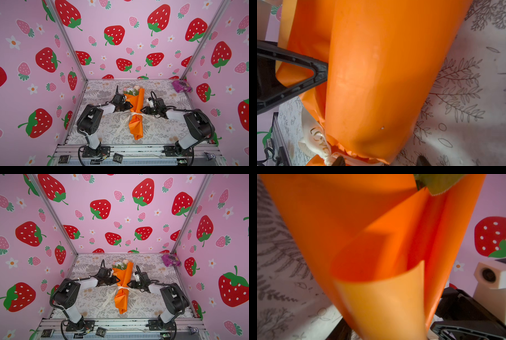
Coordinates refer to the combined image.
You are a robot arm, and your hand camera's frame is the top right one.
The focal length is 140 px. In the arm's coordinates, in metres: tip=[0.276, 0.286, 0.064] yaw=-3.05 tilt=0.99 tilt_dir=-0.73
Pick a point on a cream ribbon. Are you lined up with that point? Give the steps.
Cream ribbon: at (321, 142)
Going straight down, the gripper lands at: (419, 150)
Gap right in the image ≈ -0.072 m
Gap up in the image ≈ 0.006 m
Image right, in the arm's axes = (cos(yaw), sin(yaw)) = (cos(-3.05), sin(-3.05)) = (-0.996, -0.091)
Image up, in the arm's axes = (-sin(yaw), cos(yaw)) = (0.091, -0.996)
Move = gap right × image right + gap up × image up = -0.072 × (-0.996, -0.091) + 0.006 × (0.091, -0.996) = (0.072, 0.001) m
Goal = tip + move = (0.276, 0.286) + (0.072, 0.001) = (0.348, 0.287) m
Length of the move = √(0.072² + 0.001²) = 0.072 m
Lined up (within 0.02 m)? 0.072 ≥ 0.02, so no
